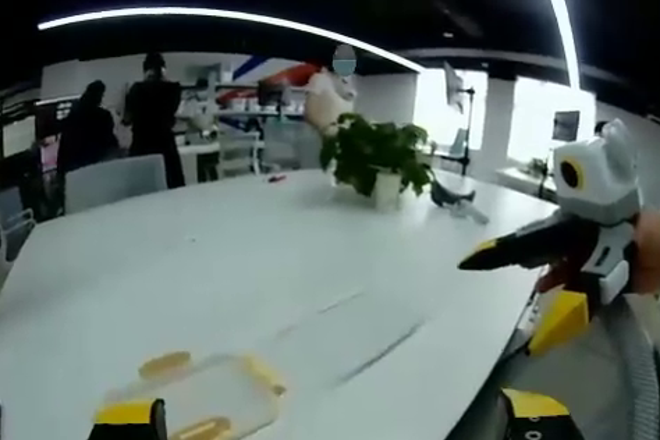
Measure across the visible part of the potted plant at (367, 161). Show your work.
Actual size ~ 33.5 cm
Edge pixels: (320, 153), (429, 173)
Size in the image = sqrt((429 - 320)**2 + (173 - 153)**2) = 111 px
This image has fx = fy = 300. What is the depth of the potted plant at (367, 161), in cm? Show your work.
Depth = focal length * actual size / size in the image = 300 * 33.5 / 111 = 90.5 cm
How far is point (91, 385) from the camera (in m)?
0.235
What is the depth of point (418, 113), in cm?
523.3
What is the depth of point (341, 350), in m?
0.347
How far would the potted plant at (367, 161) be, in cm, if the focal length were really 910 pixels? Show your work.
Depth = focal length * actual size / size in the image = 910 * 33.5 / 111 = 274.6 cm
